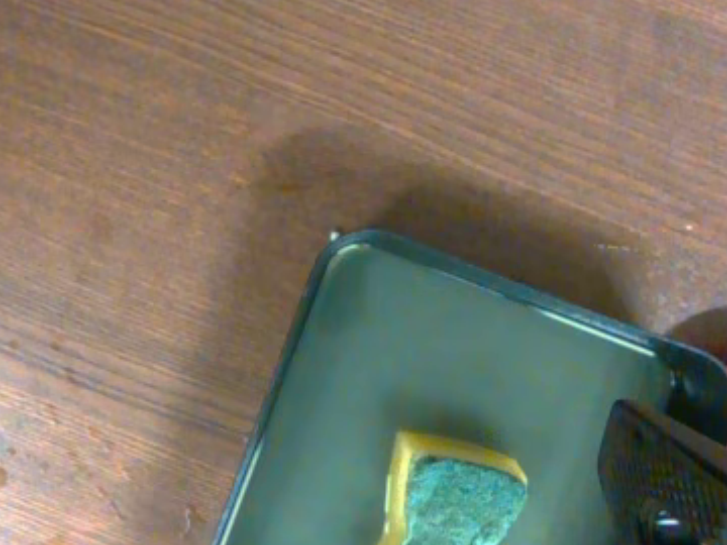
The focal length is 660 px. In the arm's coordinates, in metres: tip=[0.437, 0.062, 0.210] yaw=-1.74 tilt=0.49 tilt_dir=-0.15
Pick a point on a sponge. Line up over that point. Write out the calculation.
Sponge: at (455, 483)
Spot straight below the gripper: (288, 296)
Gap right in the image ≈ 0.073 m
Gap up in the image ≈ -0.077 m
Image right, in the arm's axes = (cos(yaw), sin(yaw)) = (cos(-1.74), sin(-1.74)) = (-0.168, -0.986)
Image up, in the arm's axes = (-sin(yaw), cos(yaw)) = (0.986, -0.168)
Move = gap right × image right + gap up × image up = 0.073 × (-0.168, -0.986) + (-0.077) × (0.986, -0.168) = (-0.088, -0.059) m
Goal = tip + move = (0.437, 0.062) + (-0.088, -0.059) = (0.349, 0.003) m
Distance to move = √((-0.088)² + (-0.059)²) = 0.106 m
Lined up before moving (within 0.02 m)? 0.106 ≥ 0.02, so no
